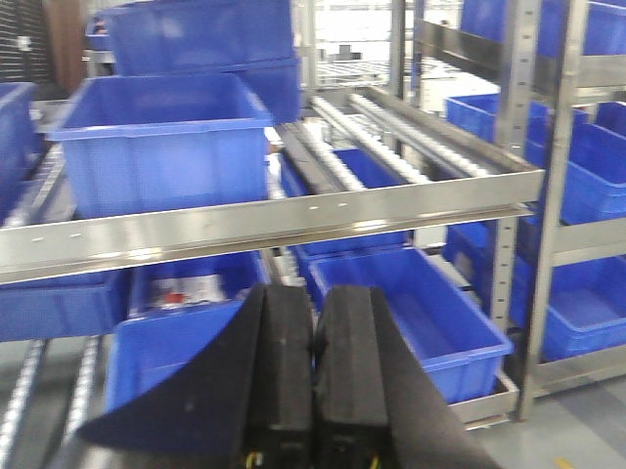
Input: What's the distance to the point at (197, 70) from the camera position?
(A) 234.1 centimetres
(B) 121.1 centimetres
(C) 62.6 centimetres
Output: (B)
Input: Which is more close to camera, the point at (537, 62) or the point at (384, 408)?
(A) the point at (384, 408)
(B) the point at (537, 62)
Output: (A)
Input: Is the point at (476, 380) at a shallower depth than the point at (608, 300)?
(A) Yes
(B) No
Output: (A)
Input: Note to self: check how much farther the point at (293, 97) is from the camera than the point at (197, 429).
(A) 262.4 centimetres
(B) 547.2 centimetres
(C) 125.8 centimetres
Output: (C)
